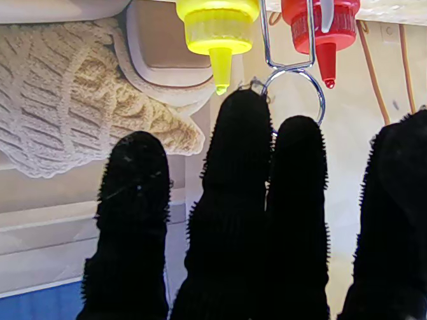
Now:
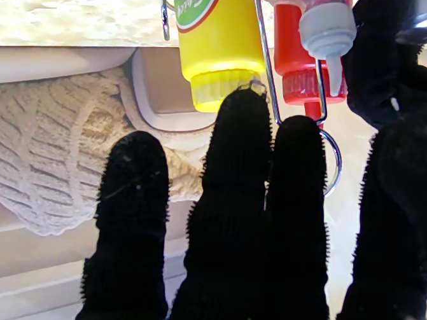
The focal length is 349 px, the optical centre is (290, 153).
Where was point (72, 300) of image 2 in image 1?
[63, 241]
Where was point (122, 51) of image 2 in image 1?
[117, 1]
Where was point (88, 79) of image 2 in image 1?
[81, 27]
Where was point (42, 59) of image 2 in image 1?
[35, 3]
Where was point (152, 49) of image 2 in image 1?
[147, 2]
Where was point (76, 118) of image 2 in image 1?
[68, 64]
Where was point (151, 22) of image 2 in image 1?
out of view
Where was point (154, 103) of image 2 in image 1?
[148, 57]
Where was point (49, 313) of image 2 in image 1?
[39, 251]
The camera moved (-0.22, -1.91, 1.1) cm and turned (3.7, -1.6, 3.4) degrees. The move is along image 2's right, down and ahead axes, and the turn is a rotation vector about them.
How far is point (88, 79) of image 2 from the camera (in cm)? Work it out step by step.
In image 1: (81, 27)
Lens distortion: small
Without the rotation = (81, 27) rotated by (-3.7, 1.6, -3.4) degrees = (92, 65)
Parallax in y = 65 - 79 = -14 px
Pixels from centre = 65 - 153 = -88 px
Depth = (focal length * move down - pixels from centre * move ahead) / parallax = (349 * (-1.91) - (-88) * 1.1) / (-14) = (-666.59 - (-96.8)) / (-14) = -569.79 / (-14) = 40.7 cm
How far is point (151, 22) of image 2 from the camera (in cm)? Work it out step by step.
In image 1: out of view, so can't triangulate
Depth ~ 37.6 cm
